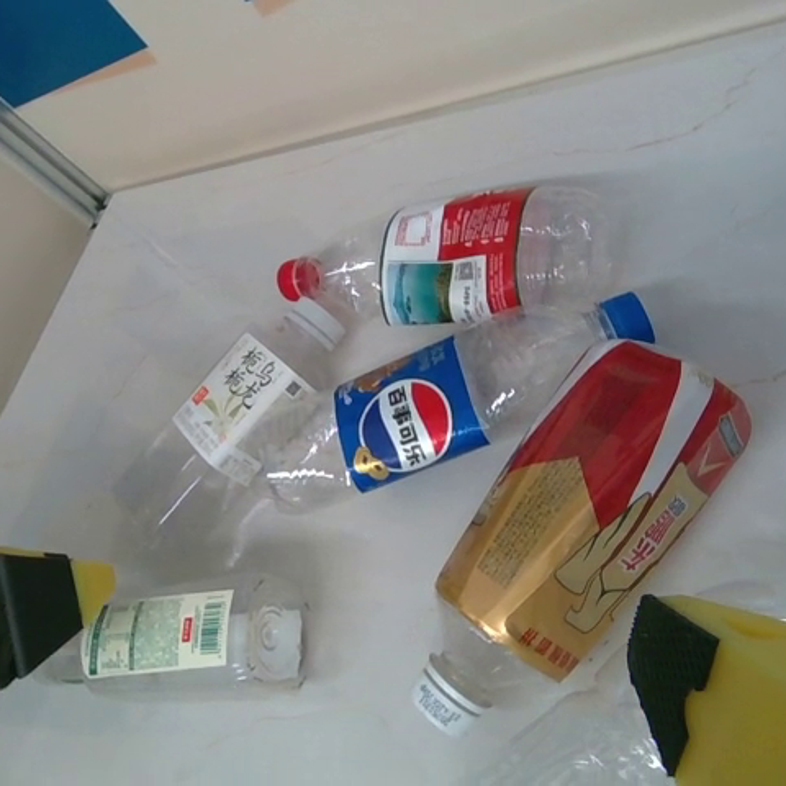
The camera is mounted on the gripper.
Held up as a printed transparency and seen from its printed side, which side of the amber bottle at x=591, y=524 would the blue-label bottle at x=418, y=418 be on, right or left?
Left
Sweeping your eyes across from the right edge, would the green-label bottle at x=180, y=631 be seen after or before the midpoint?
After
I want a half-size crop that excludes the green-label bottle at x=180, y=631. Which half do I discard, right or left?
Left
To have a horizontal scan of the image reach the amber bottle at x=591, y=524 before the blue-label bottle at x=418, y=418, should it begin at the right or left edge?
Right
